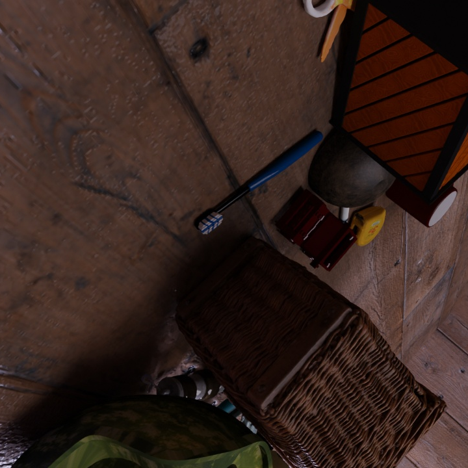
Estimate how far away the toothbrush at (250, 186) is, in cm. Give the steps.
Edges: (198, 229), (322, 133)
True size parallel to the image plane ≈ 15.5 cm
Size in pixels = √((322 − 198)² + (229 − 133)²) = 157 px
Focal length ≈ 600 px
Distance from the camera = focal length × true size / size in pixels = 600 × 15.5 / 157 = 59.2 cm
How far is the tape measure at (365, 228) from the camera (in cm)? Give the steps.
Edges: (367, 206), (367, 244)
True size parallel to the image plane ≈ 5.7 cm
Size in pixels = 244 − 206 = 38 px
Distance from the camera = focal length × true size / size in pixels = 600 × 5.7 / 38 = 90.0 cm
